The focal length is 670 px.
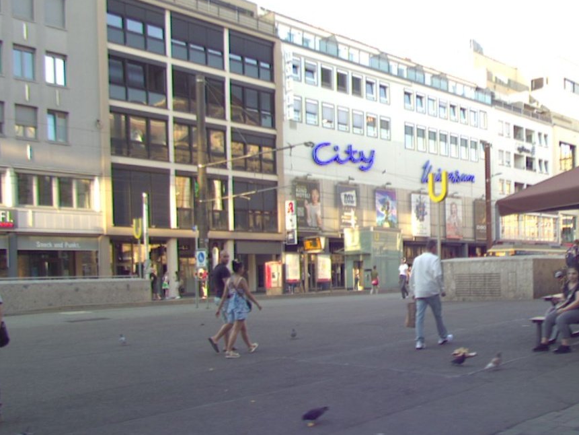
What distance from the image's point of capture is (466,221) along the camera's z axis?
6608 cm

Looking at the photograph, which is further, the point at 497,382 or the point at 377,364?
the point at 377,364

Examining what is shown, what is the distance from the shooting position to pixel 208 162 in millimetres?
47513

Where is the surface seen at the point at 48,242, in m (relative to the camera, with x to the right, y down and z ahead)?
(-13.40, 1.47, 40.81)

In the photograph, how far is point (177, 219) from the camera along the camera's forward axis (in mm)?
45804

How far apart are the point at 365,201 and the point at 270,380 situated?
48567 mm

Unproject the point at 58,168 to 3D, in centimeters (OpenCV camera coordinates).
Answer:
(-1280, -255, 4116)

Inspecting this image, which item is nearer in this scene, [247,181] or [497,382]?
[497,382]

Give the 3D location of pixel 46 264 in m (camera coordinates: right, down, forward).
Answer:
(-15.87, 3.17, 47.90)

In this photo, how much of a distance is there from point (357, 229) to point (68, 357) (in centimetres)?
4441

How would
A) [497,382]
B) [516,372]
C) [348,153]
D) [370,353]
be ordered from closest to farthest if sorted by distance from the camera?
1. [497,382]
2. [516,372]
3. [370,353]
4. [348,153]

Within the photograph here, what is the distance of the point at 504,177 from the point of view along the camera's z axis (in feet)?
234

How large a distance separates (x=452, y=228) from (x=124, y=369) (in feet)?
186

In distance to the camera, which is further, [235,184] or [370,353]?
[235,184]

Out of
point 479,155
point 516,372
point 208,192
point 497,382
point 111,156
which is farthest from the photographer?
point 479,155

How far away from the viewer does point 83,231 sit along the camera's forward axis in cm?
4171

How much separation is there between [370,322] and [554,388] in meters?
9.32

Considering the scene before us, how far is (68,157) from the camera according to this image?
136 ft

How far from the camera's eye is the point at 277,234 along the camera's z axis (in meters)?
50.7

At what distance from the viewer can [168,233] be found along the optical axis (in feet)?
147

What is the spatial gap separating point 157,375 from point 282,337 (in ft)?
14.5

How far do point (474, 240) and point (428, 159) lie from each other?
33.3 ft

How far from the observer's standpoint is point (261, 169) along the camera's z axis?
50385 millimetres
